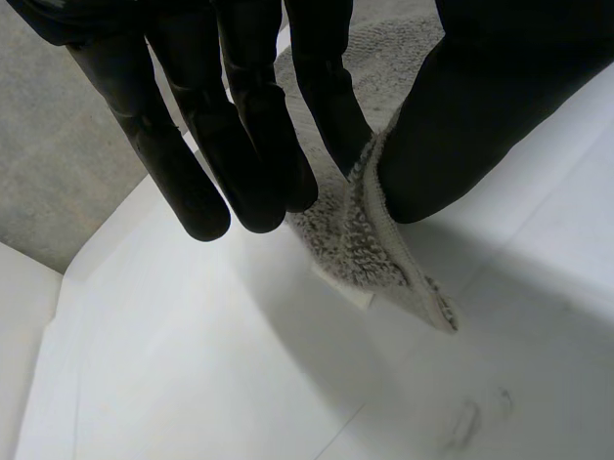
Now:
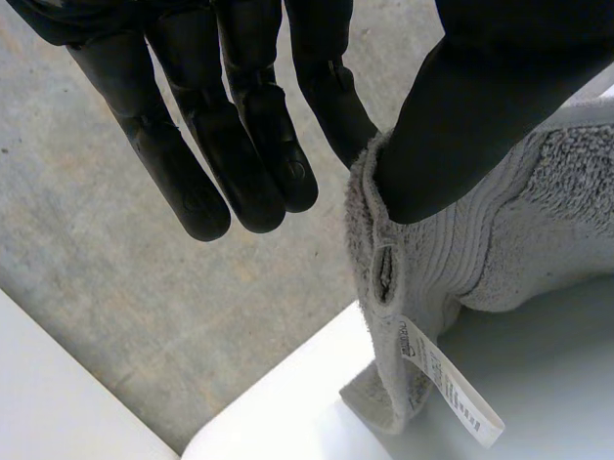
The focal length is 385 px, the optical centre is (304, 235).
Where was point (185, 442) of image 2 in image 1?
[67, 262]
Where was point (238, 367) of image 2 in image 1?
[105, 181]
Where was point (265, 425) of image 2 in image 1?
[135, 217]
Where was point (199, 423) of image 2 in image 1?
[79, 243]
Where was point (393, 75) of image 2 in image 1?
out of view
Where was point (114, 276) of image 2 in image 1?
out of view
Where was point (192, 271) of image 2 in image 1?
[15, 72]
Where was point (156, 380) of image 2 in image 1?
[14, 204]
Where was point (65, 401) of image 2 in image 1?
out of view
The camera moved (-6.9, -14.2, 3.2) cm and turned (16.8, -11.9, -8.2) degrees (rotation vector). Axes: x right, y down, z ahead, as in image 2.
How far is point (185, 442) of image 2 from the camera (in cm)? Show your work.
Same point in image 1: (67, 262)
Lens distortion: small
With the camera's turn undone = (67, 262) rotated by (-16.8, 11.9, 8.2) degrees = (148, 344)
Disparity in y = 344 - 442 = -98 px
Pixels from centre = 344 - 235 = 109 px
Depth = (focal length * move down - pixels from centre * move ahead) / disparity = (385 * (-14.2) - 109 * 3.2) / (-98) = (-5467 - 348.8) / (-98) = -5815.8 / (-98) = 59.3 cm
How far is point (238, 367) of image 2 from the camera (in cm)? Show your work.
Same point in image 1: (105, 181)
Lens distortion: small
With the camera's turn undone = (105, 181) rotated by (-16.8, 11.9, 8.2) degrees = (200, 274)
Disparity in y = 274 - 367 = -93 px
Pixels from centre = 274 - 235 = 39 px
Depth = (focal length * move down - pixels from centre * move ahead) / disparity = (385 * (-14.2) - 39 * 3.2) / (-93) = (-5467 - 124.8) / (-93) = -5591.8 / (-93) = 60.1 cm
